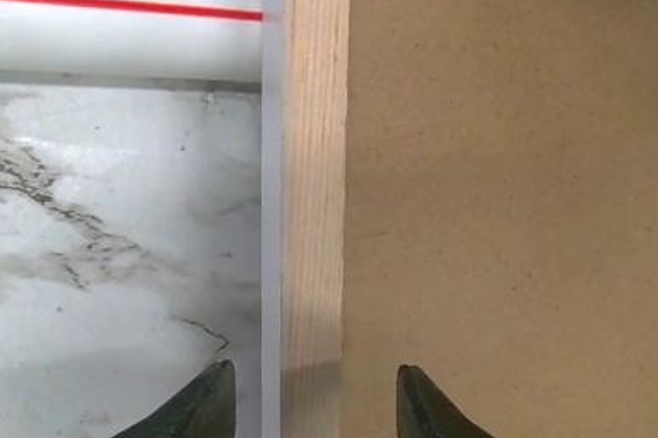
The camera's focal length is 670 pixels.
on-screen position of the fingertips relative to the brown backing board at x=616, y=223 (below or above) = below
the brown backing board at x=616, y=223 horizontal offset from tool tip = 3.3 inches right
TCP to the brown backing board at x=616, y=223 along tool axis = 2.3 inches
